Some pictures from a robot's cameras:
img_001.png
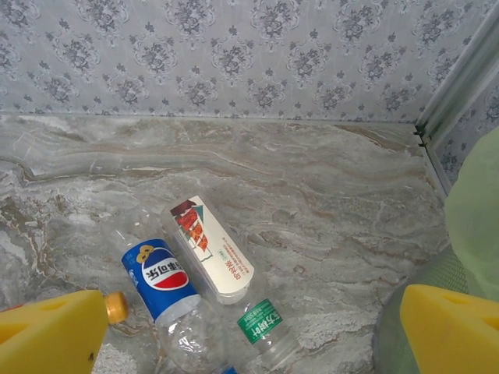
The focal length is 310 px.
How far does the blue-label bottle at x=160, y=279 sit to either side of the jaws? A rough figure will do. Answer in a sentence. I need to move sideways to line up with the blue-label bottle at x=160, y=279, and the move is 0.09 metres left.
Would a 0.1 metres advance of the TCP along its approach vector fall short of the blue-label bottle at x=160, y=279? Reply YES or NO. YES
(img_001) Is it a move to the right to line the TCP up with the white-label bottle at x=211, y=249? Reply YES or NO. NO
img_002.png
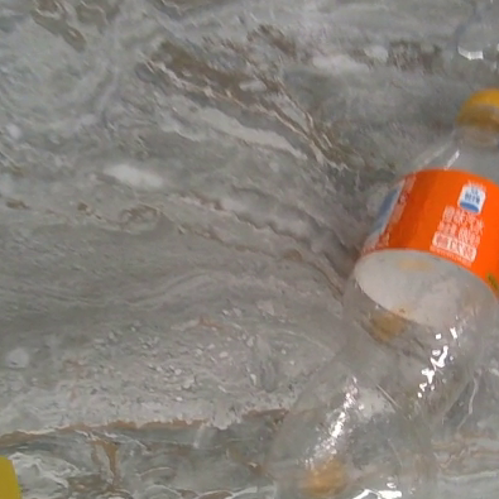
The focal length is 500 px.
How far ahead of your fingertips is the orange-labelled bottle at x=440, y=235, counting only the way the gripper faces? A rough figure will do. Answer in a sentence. The remaining forward travel before the fingers are even with the orange-labelled bottle at x=440, y=235 is 0.14 metres.
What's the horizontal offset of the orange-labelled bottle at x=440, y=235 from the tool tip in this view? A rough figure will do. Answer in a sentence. Measured sideways from the fingers, the position of the orange-labelled bottle at x=440, y=235 is 0.08 metres right.
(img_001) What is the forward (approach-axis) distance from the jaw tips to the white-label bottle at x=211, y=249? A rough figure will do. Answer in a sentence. The axial distance from the jaws to the white-label bottle at x=211, y=249 is 0.19 metres.
